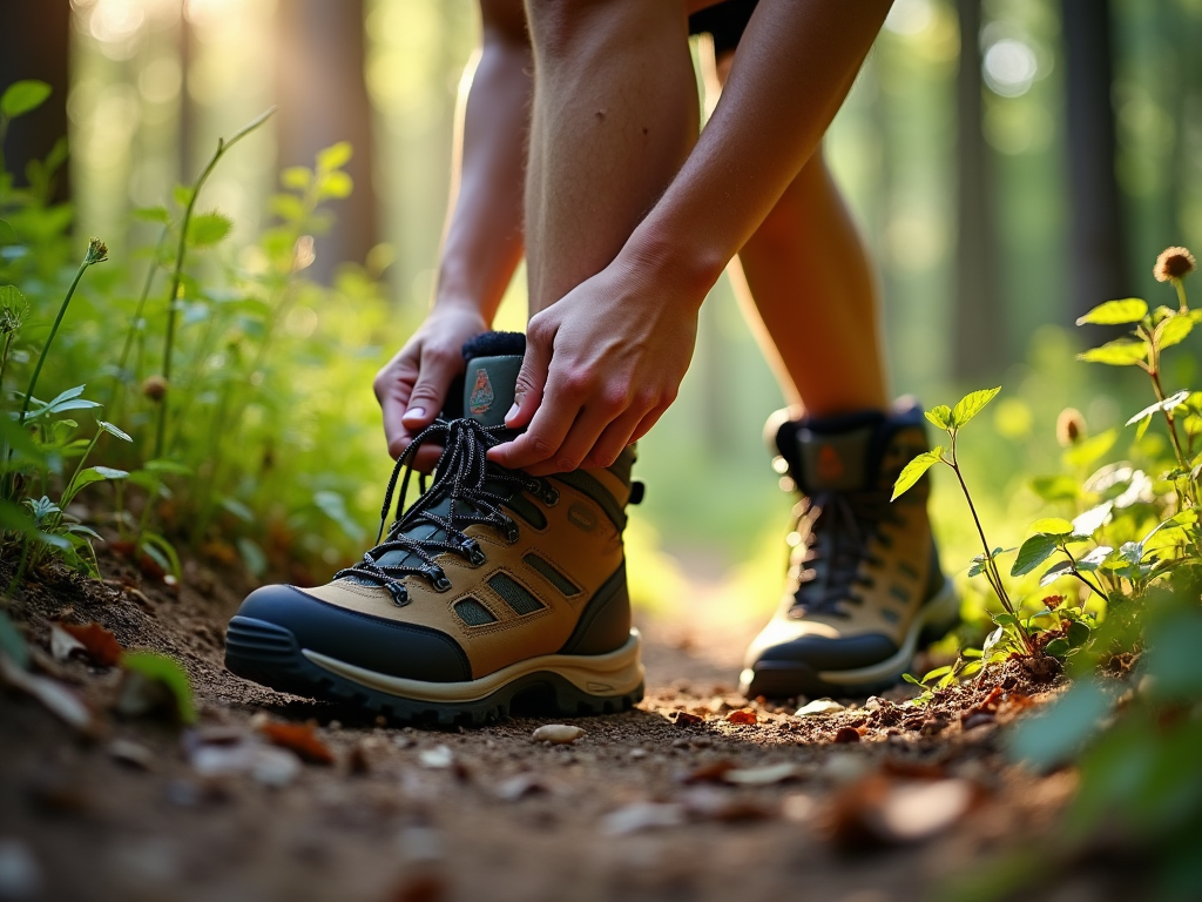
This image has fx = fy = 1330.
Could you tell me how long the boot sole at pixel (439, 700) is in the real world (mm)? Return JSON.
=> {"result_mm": 271}
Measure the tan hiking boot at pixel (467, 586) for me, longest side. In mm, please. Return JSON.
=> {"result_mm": 290}
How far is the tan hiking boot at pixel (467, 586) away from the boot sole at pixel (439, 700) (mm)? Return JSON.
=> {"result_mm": 79}
